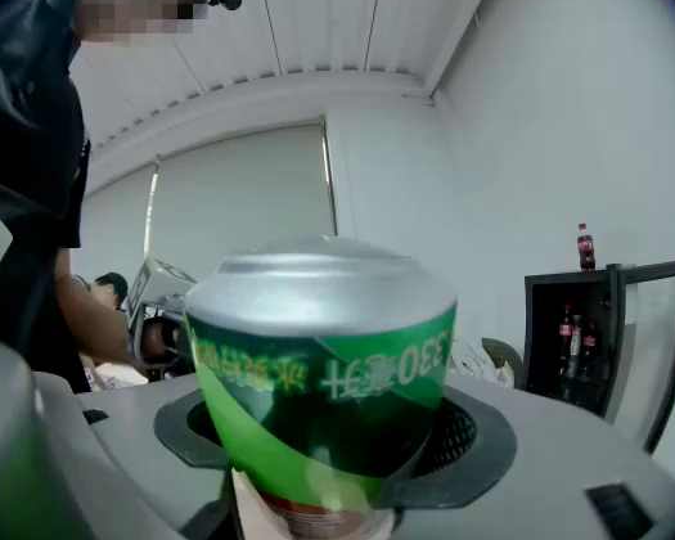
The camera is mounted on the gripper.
1. Find the distance between the spot at pixel x=269, y=145 and the camera.
[A] 466 cm
[B] 136 cm
[C] 74 cm
[D] 252 cm
B
2. Depth to the can at x=322, y=370, please.
[A] 10 cm
[B] 6 cm
[C] 4 cm
[D] 16 cm
B
3. Along the viewing direction, how far away is the spot at pixel x=421, y=230?
[A] 121 cm
[B] 29 cm
[C] 59 cm
A
4. Tell me by how much the spot at pixel x=343, y=90 is farther from the camera than the spot at pixel x=157, y=320.
[A] 163 cm
[B] 113 cm
B
5. Give an estimate of the distance between the can at x=322, y=370 and the spot at pixel x=157, y=320.
[A] 18 cm
[B] 38 cm
A
6. how far apart the spot at pixel x=343, y=90 and the spot at pixel x=269, y=145
[A] 78 cm
[B] 37 cm
[C] 17 cm
A
7. The spot at pixel x=325, y=161 — depth?
[A] 289 cm
[B] 136 cm
B
8. What depth would a depth sensor at the camera report for the spot at pixel x=361, y=166?
[A] 30 cm
[B] 61 cm
[C] 123 cm
C
